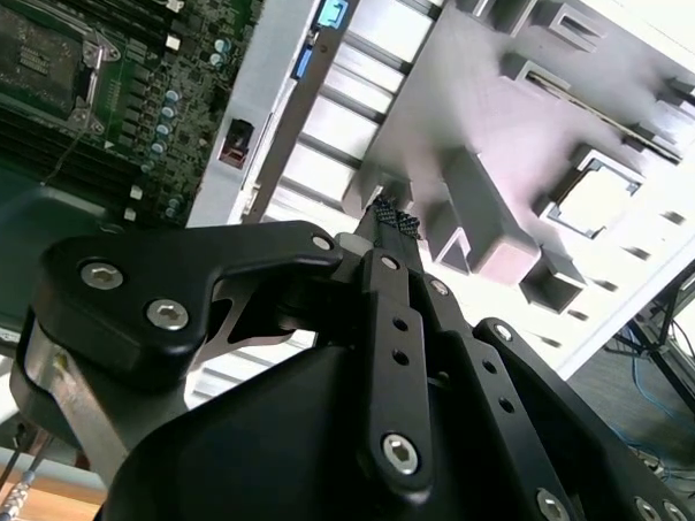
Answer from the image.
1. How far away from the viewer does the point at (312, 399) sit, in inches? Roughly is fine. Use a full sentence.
Measured from the camera, the point at (312, 399) is 3 in away.
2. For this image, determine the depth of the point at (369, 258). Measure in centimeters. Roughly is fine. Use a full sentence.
In camera coordinates, the point at (369, 258) has a depth of 12 cm.
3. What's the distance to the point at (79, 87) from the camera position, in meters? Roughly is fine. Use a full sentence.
Seen from the camera, the point at (79, 87) lies at a depth of 0.31 m.
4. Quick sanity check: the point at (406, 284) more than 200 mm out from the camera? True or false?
False.
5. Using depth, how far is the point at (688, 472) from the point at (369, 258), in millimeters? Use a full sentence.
The actual distance between the point at (688, 472) and the point at (369, 258) is close to 2461 mm.
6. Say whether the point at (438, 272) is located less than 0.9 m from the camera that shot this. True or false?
True.
